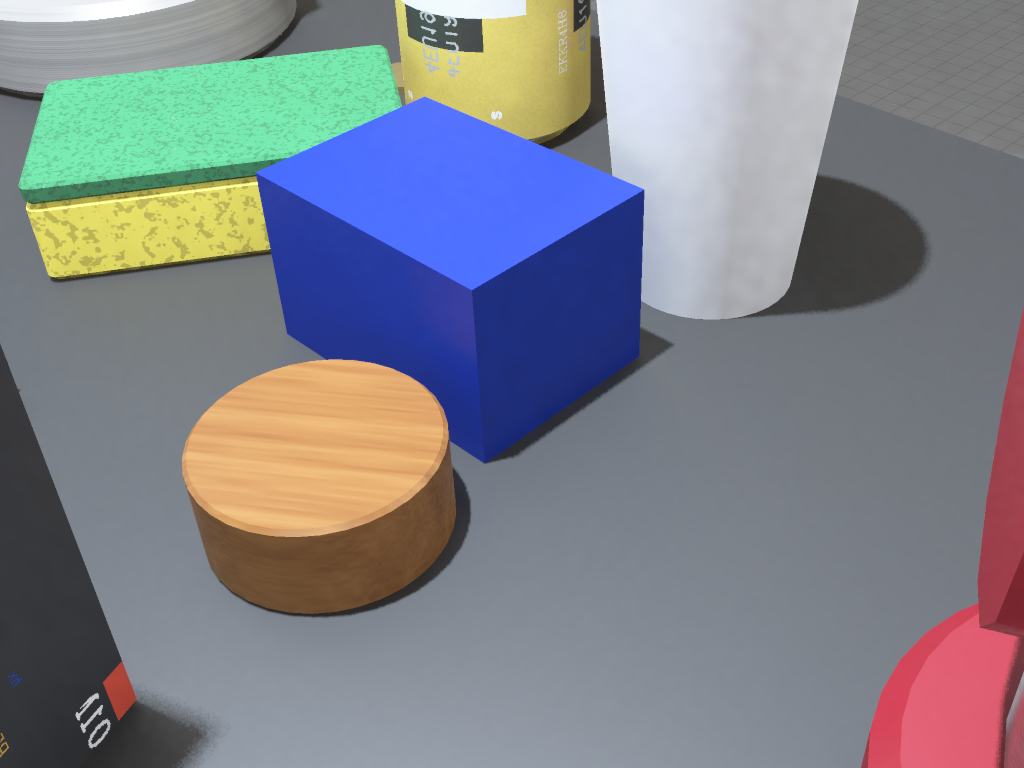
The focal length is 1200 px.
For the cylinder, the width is 5.3 centimeters.
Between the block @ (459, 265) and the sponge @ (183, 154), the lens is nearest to the block.
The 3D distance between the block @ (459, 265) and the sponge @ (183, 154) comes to 12.1 centimeters.
